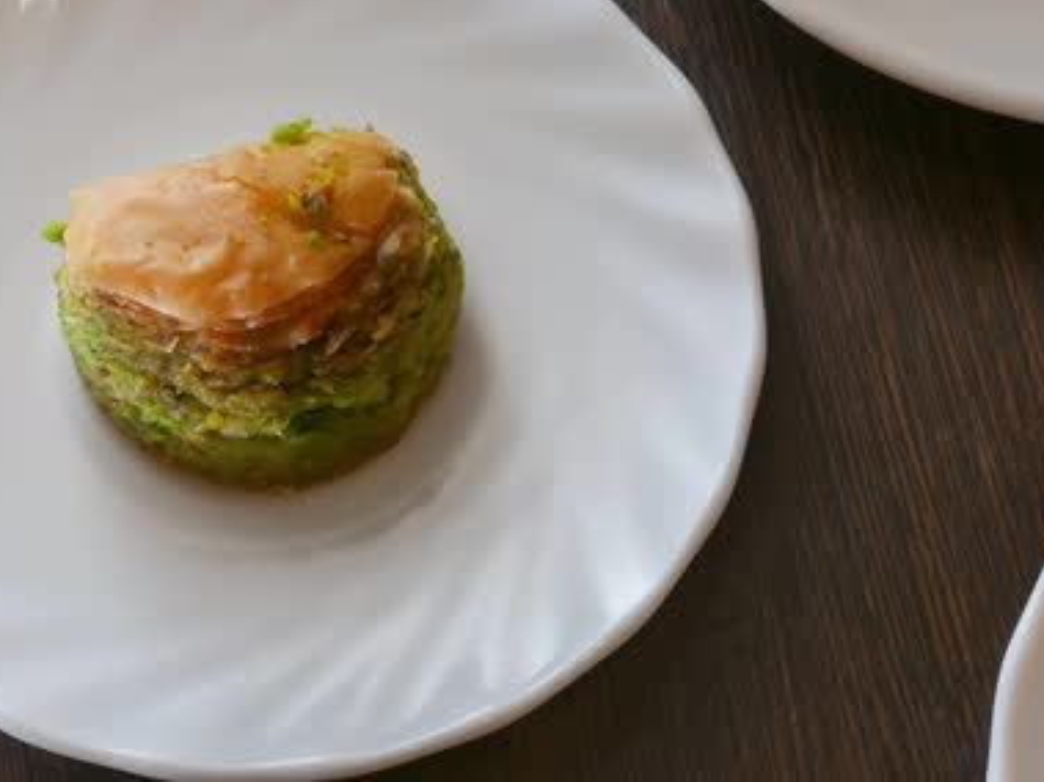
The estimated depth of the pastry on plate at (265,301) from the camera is 38cm.
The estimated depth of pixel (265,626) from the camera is 39cm.
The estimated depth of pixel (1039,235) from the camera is 44cm.
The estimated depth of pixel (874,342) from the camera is 43cm.
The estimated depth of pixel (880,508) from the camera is 41cm.
